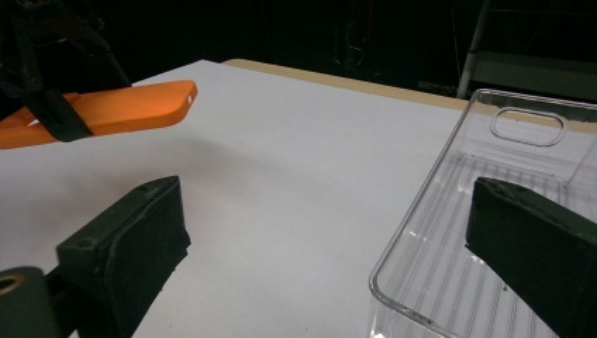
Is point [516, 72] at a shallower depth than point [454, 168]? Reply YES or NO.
NO
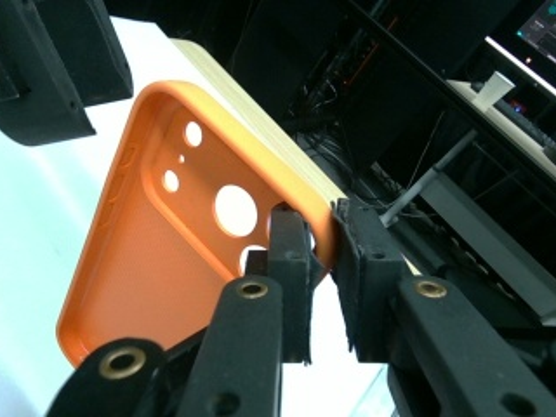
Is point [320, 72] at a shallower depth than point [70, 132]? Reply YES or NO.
NO
